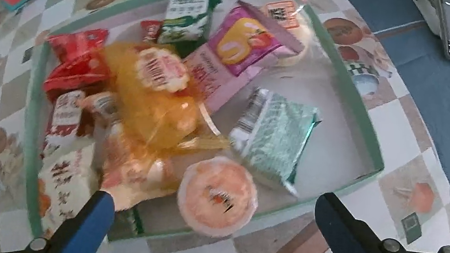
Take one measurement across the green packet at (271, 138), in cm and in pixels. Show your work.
Actual span ≈ 5.0 cm
Edges: (235, 125), (303, 150)
Apparent span = √((303 − 235)² + (150 − 125)²) = 72 px
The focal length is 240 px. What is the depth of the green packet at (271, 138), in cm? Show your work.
Distance from the camera = focal length × actual span / apparent span = 240 × 5.0 / 72 = 16.7 cm
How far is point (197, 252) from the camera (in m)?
0.166
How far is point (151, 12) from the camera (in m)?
0.250
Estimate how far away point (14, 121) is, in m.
0.227
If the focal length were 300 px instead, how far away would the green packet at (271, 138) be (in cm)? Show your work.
Distance from the camera = focal length × actual span / apparent span = 300 × 5.0 / 72 = 20.8 cm
